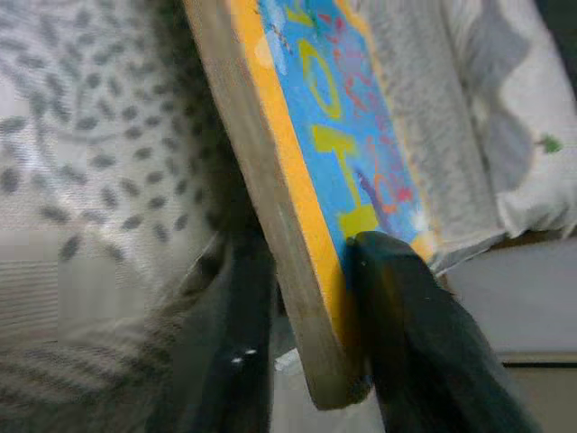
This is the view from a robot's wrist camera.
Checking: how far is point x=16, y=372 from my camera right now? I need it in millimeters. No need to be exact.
Around 62 millimeters.
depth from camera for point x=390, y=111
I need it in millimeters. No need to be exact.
Around 236 millimeters.
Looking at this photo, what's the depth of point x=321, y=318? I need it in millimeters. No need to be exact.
Around 81 millimeters.
